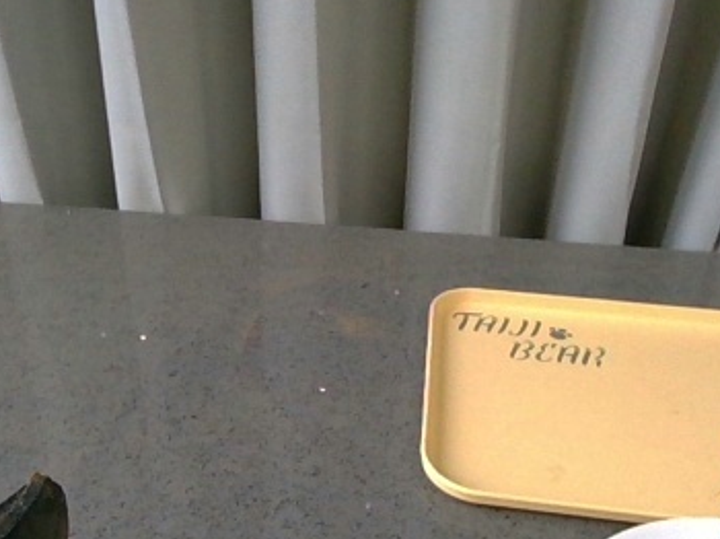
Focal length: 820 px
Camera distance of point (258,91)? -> 69.5 centimetres.
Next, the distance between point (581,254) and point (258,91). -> 30.9 centimetres.
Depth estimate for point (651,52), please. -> 63.5 centimetres.
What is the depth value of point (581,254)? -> 72.4 centimetres.
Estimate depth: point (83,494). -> 43.0 centimetres.
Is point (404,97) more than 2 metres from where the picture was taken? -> No.
